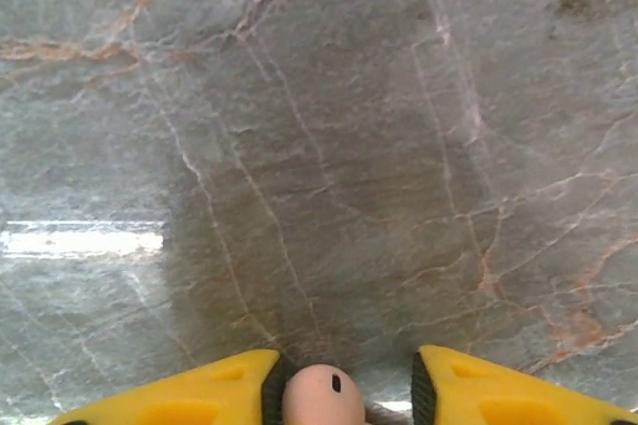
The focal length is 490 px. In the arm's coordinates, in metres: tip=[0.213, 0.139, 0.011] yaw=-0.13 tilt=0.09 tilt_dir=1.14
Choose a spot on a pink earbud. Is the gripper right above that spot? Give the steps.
Pink earbud: at (321, 410)
Where the gripper would land: (348, 367)
Error right in the image: about -0.005 m
Error up in the image: about -0.001 m
Image right, in the arm's axes = (cos(yaw), sin(yaw)) = (cos(-0.13), sin(-0.13)) = (0.992, -0.130)
Image up, in the arm's axes = (-sin(yaw), cos(yaw)) = (0.130, 0.992)
Move = error right * image right + error up * image up = -0.005 * (0.992, -0.130) + (-0.001) * (0.130, 0.992) = (-0.005, 0.000) m
New position = tip + move = (0.213, 0.139) + (-0.005, 0.000) = (0.208, 0.139) m
Length of the move = sqrt((-0.005)^2 + 0.000^2) = 0.005 m
Lined up (within 0.02 m)? 0.005 < 0.02, so yes
